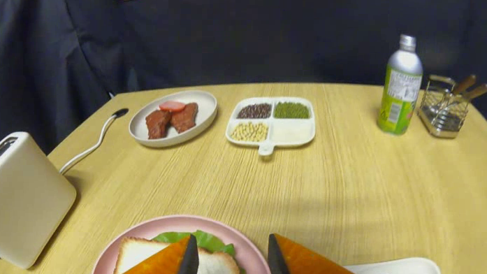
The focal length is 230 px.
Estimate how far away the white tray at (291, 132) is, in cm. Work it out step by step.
True size ≈ 16.9 cm
Edges: (225, 127), (315, 124)
Size in pixels = √((315 − 225)² + (127 − 124)²) = 90 px
Distance from the camera = focal length × true size / size in pixels = 230 × 16.9 / 90 = 43.2 cm
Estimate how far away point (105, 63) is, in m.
0.881
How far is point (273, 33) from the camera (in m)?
0.570
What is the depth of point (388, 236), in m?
0.210
